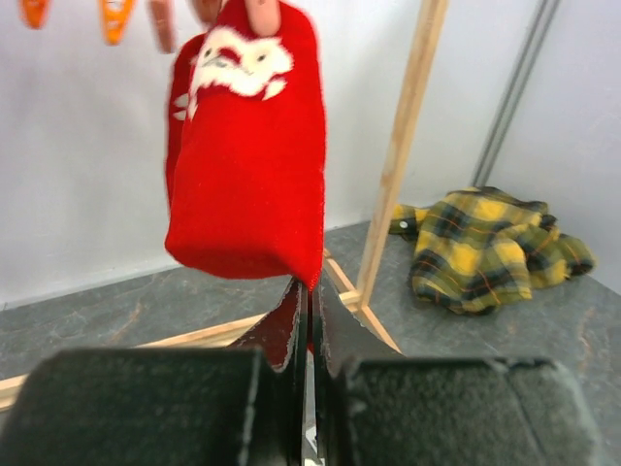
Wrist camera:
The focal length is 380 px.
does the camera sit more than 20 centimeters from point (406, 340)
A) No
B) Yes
B) Yes
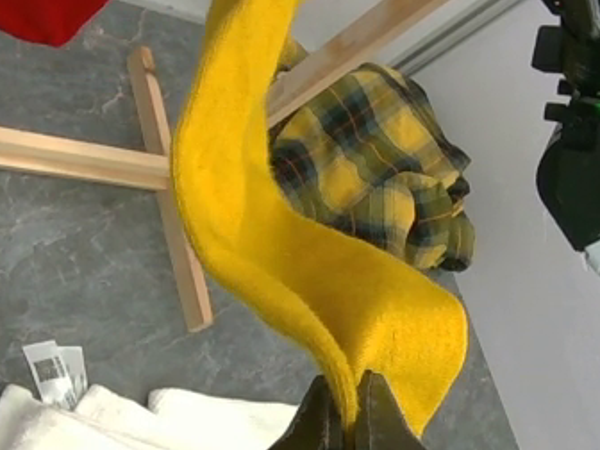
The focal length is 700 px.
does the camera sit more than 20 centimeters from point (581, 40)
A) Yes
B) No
A) Yes
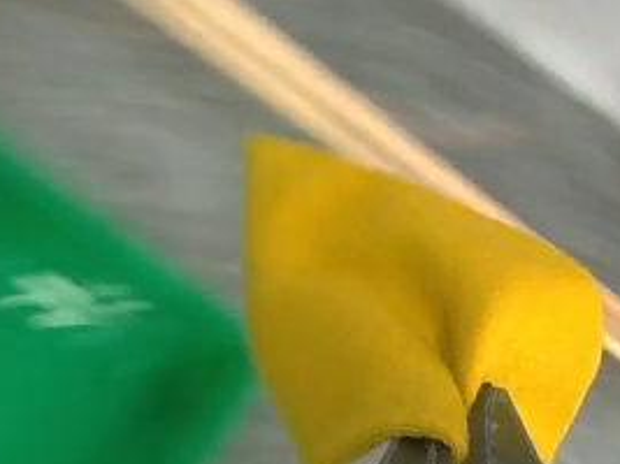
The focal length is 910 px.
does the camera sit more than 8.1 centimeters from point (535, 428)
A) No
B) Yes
B) Yes
